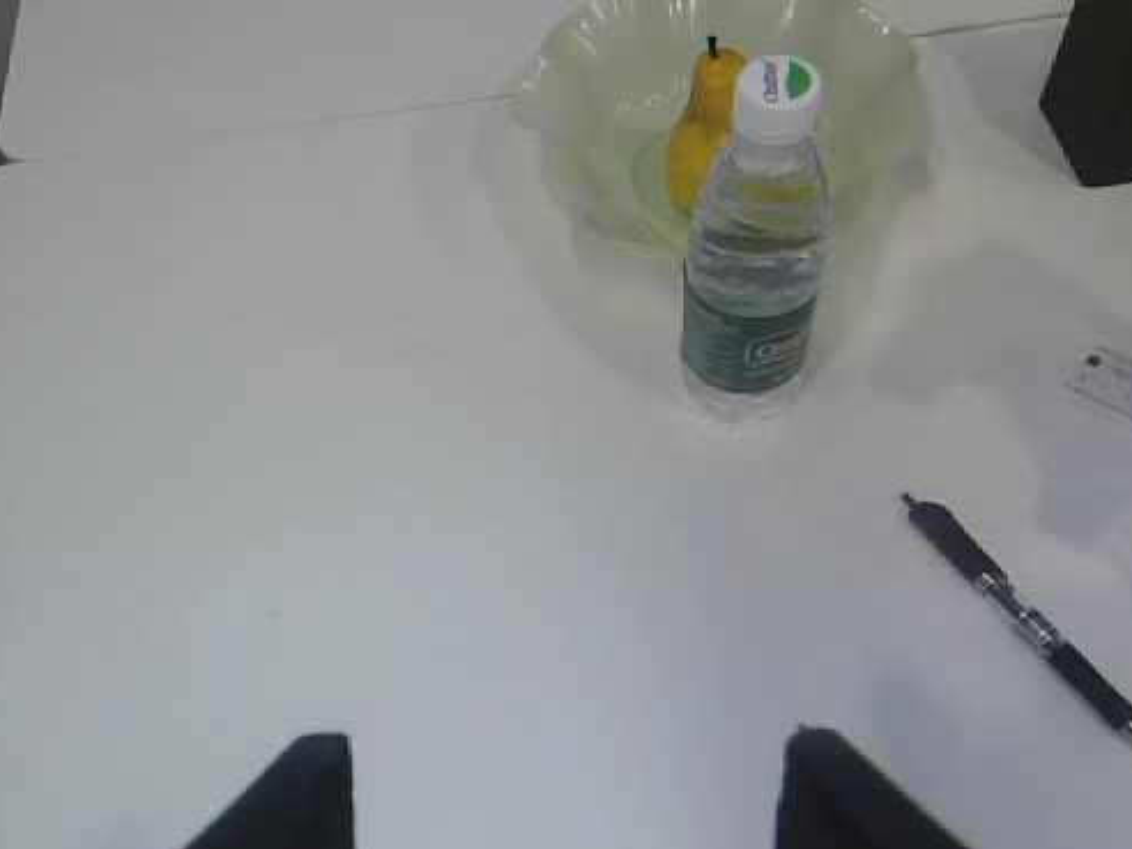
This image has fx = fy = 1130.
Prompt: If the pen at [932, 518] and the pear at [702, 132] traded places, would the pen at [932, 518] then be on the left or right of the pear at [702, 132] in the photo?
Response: left

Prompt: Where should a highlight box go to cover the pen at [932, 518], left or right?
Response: right

